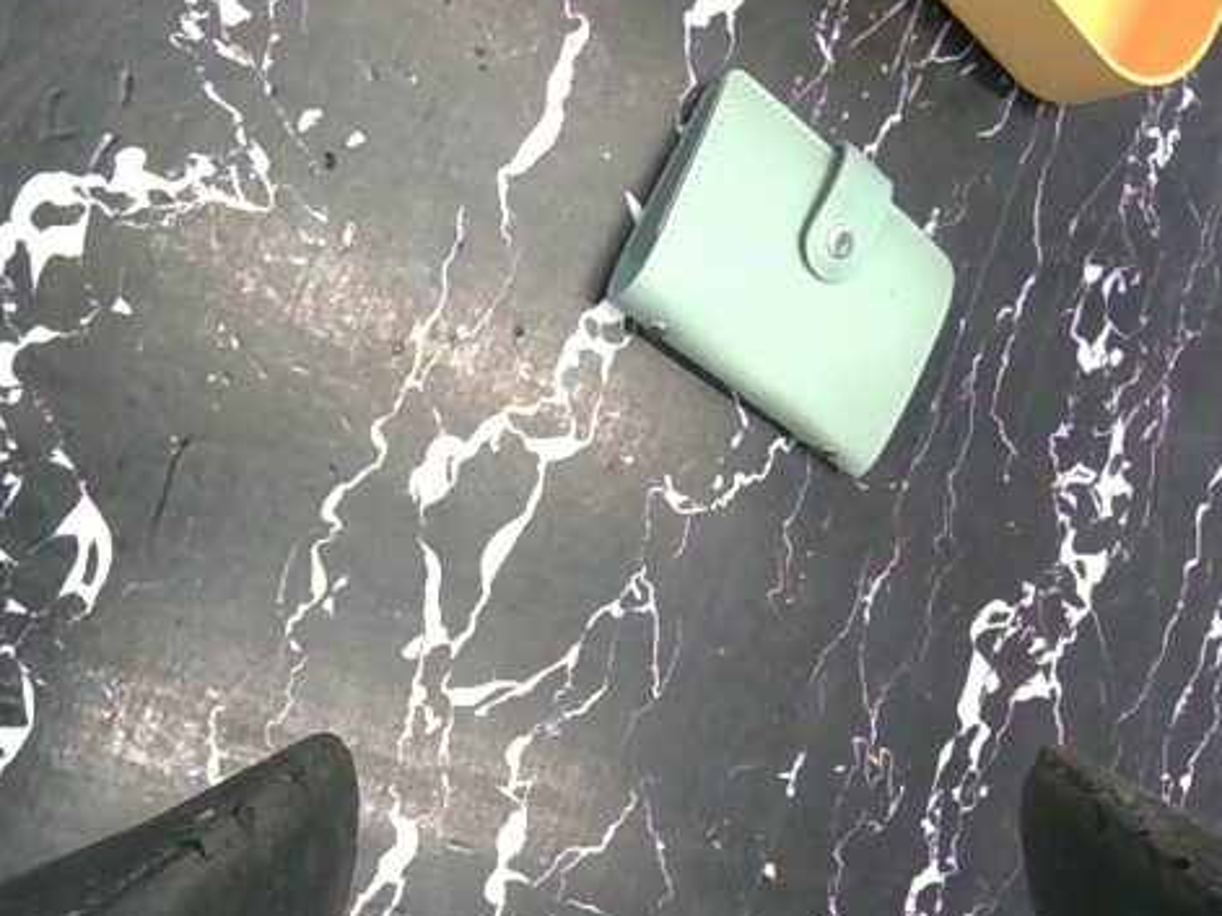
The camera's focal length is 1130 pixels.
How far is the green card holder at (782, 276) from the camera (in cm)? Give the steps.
Real span ≈ 8.2 cm
Opposite edges: (719, 380), (871, 163)
Apparent span = √((871 − 719)² + (380 − 163)²) = 265 px
Depth = focal length × real span / apparent span = 1130 × 8.2 / 265 = 35.0 cm
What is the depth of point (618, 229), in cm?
32.1
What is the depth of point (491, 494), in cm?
31.6
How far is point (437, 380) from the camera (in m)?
0.303
